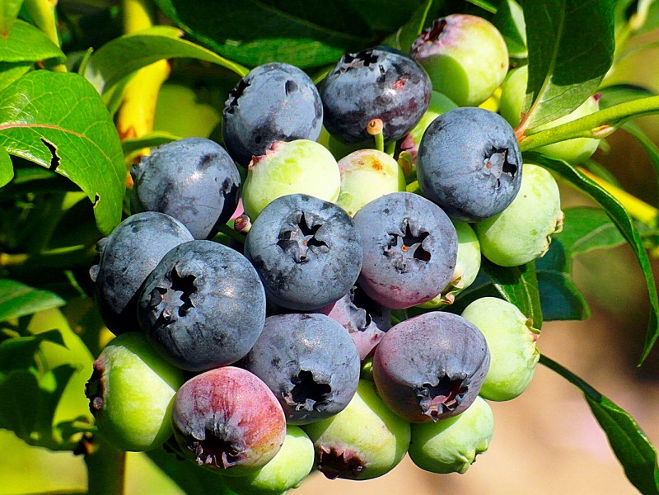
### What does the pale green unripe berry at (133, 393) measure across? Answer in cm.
1.4cm.

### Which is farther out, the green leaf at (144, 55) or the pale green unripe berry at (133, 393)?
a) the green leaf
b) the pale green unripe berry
a

